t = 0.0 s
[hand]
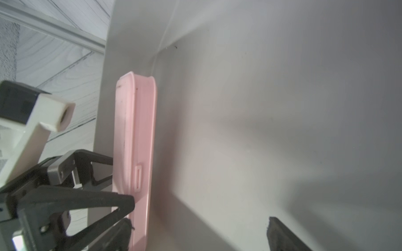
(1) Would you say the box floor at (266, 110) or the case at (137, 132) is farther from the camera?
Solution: the case
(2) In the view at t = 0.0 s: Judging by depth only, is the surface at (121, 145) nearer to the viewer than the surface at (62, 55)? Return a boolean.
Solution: true
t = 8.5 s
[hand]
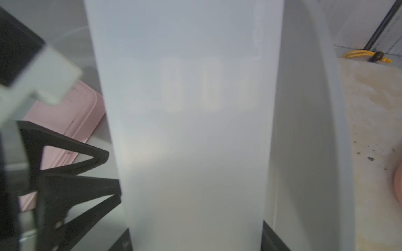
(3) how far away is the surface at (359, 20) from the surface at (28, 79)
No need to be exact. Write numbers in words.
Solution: twelve inches
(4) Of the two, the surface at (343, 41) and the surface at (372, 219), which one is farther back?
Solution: the surface at (343, 41)
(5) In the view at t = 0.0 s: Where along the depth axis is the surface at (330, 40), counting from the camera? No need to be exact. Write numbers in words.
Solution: three inches
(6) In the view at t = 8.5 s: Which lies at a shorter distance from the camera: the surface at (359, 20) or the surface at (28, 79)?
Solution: the surface at (28, 79)
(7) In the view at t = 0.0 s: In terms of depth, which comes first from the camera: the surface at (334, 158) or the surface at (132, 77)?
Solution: the surface at (334, 158)
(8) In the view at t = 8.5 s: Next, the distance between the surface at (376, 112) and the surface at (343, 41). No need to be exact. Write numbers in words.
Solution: four inches
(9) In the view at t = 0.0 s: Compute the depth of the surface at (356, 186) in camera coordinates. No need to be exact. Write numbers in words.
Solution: three inches
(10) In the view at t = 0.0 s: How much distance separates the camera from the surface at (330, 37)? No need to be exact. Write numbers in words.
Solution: three inches
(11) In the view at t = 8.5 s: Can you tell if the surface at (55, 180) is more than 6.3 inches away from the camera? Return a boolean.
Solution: false
